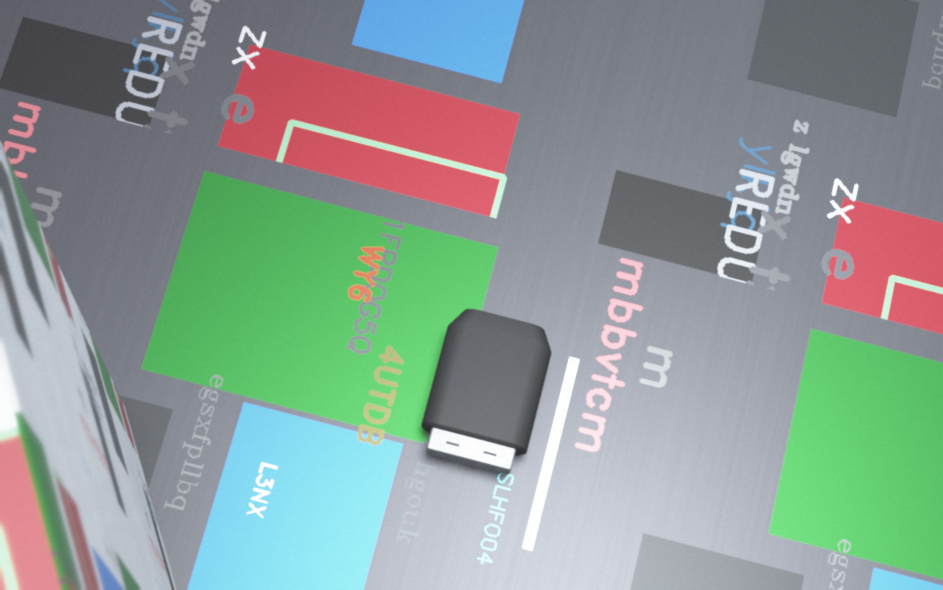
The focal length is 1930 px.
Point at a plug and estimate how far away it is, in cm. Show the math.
Position in the image: (486, 390)
Opposite edges: (467, 463), (505, 316)
Apparent span = sqrt((505 - 467)**2 + (463 - 316)**2) = 152 px
Real span ~ 4.5 cm
Distance = focal length * real span / apparent span = 1930 * 4.5 / 152 = 57.1 cm
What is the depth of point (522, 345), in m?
0.559
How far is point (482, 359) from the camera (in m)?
0.557
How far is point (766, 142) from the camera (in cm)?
59.7
